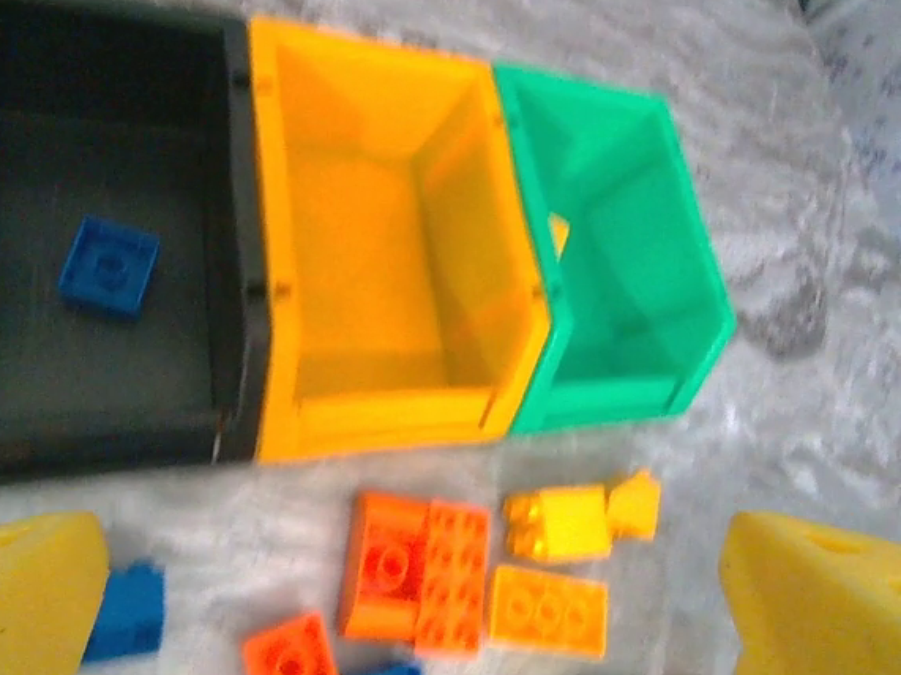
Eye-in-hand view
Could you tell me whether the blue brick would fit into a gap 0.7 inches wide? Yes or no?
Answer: no
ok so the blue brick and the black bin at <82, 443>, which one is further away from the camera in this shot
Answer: the blue brick
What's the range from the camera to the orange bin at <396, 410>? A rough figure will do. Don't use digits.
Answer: eleven inches
